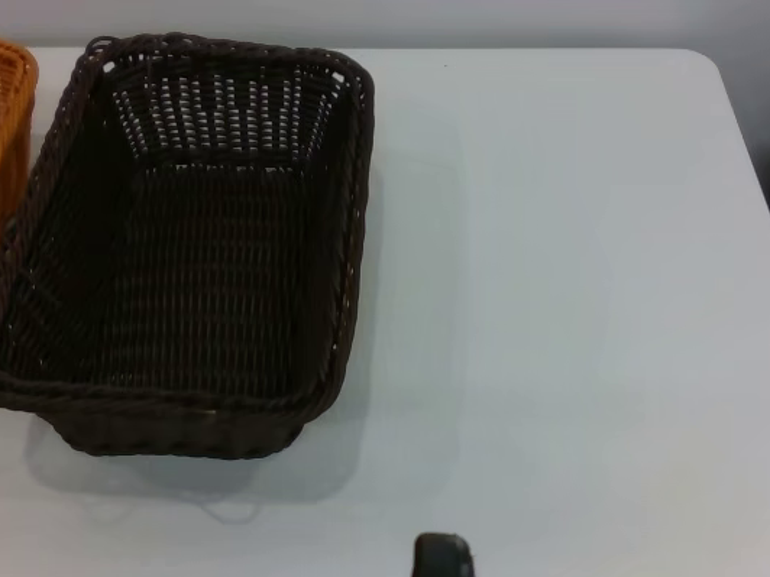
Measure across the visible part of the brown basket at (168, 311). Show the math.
True span ≈ 20.1 cm
Edge pixels: (12, 229), (357, 268)
Span in pixels = √((357 − 12)² + (268 − 229)²) = 347 px
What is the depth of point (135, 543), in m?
0.485
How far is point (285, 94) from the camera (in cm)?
62.3
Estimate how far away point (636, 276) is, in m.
0.577
